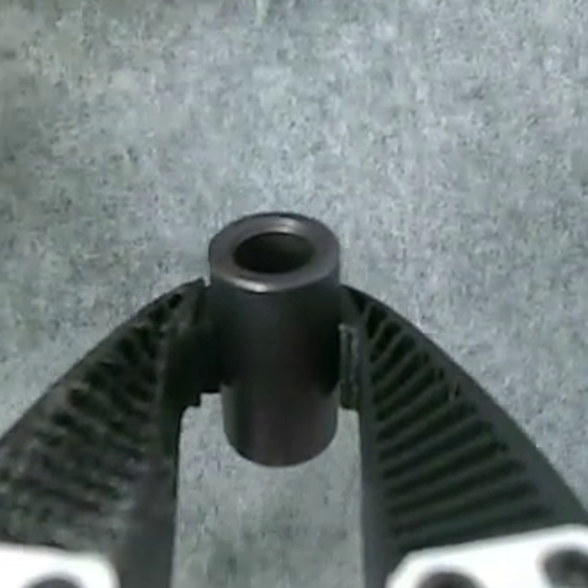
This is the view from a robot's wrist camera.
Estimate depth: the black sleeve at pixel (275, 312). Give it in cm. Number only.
12.1
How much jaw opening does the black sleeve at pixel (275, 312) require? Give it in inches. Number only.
0.7
